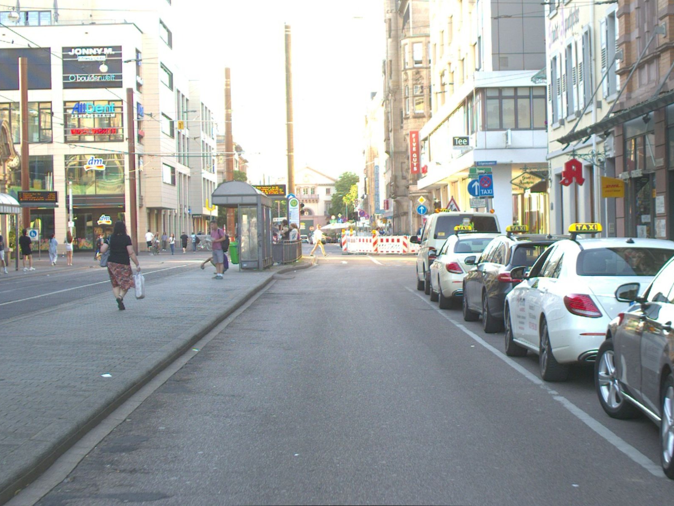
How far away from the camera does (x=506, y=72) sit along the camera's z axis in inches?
2403

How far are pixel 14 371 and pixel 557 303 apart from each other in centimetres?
546

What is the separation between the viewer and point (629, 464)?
9.67 meters

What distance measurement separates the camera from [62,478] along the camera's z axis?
9.07 meters

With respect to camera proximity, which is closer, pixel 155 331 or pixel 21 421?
pixel 21 421

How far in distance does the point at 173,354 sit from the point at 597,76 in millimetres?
25777

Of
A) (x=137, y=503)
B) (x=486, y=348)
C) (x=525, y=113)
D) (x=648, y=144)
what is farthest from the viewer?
(x=525, y=113)

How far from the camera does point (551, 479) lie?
29.6ft

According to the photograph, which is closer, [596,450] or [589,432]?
[596,450]

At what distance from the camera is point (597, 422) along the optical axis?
1182 centimetres

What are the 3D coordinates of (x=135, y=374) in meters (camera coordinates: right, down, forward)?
(-1.99, 1.19, 14.24)

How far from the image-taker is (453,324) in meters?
23.8

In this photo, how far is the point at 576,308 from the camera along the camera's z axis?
13989mm

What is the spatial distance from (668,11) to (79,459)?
24618 millimetres

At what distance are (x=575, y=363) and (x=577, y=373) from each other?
34cm

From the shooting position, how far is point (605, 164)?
37.1 m

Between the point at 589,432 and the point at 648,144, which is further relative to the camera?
the point at 648,144

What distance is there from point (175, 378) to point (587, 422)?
5.01 m

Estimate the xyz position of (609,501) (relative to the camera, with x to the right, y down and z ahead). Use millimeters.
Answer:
(1571, 1424, 8330)

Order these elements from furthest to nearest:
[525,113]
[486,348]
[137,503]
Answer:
[525,113]
[486,348]
[137,503]

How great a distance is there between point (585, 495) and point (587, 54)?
33.8 meters

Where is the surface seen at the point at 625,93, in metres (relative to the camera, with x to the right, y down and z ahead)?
(7.32, -4.00, 36.53)

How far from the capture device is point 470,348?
62.1 ft
